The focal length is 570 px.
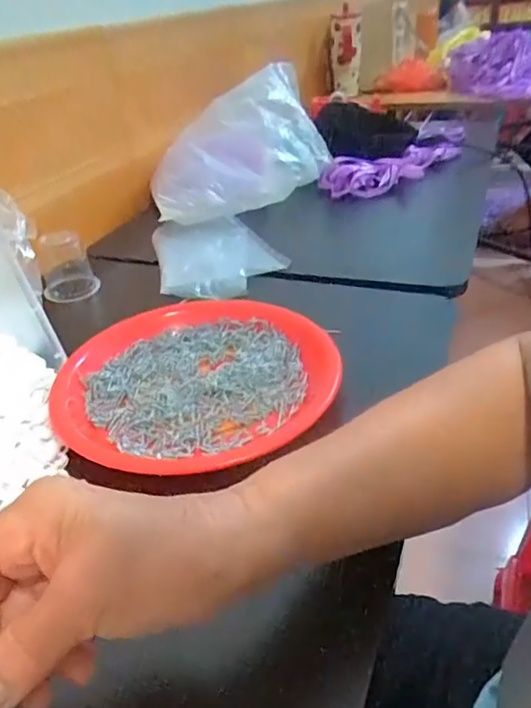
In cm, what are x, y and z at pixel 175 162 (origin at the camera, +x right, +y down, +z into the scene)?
(-11.8, -24.9, 73.8)

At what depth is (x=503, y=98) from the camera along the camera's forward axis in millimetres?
1545

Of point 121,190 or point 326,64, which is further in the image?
point 326,64

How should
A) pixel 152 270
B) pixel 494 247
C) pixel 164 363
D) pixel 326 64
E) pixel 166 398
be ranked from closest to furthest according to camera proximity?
1. pixel 166 398
2. pixel 164 363
3. pixel 152 270
4. pixel 326 64
5. pixel 494 247

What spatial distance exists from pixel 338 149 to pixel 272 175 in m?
0.329

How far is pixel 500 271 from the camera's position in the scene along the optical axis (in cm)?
220.2

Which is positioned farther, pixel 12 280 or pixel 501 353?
pixel 12 280

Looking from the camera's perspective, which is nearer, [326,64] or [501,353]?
[501,353]

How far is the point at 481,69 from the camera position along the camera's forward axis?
66.26 inches

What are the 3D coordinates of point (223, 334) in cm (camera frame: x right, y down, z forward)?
(-4.0, -1.8, 53.6)

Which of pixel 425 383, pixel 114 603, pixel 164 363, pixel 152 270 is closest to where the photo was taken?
pixel 114 603

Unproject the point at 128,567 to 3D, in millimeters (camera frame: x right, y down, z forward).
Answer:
(-51, 79, 210)

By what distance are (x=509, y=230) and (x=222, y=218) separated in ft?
5.670

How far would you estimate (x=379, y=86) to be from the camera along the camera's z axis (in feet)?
5.237

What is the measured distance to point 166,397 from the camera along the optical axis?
45.8cm

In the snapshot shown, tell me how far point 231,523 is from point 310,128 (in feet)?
2.576

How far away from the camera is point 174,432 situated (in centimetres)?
43.0

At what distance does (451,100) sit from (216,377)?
1525 millimetres

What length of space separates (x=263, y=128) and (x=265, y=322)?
16.63 inches

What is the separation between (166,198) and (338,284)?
10.84 inches

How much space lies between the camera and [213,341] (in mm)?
530

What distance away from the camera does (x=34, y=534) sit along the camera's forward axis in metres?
0.210

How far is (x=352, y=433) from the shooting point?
11.21 inches
